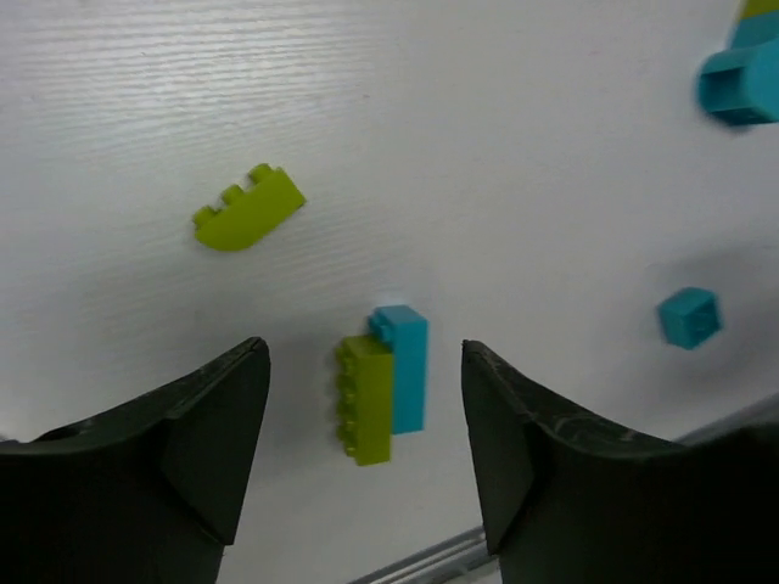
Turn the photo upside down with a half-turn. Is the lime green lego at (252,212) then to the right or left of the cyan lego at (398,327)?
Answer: right
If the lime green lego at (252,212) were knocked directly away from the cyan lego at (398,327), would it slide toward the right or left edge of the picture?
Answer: left
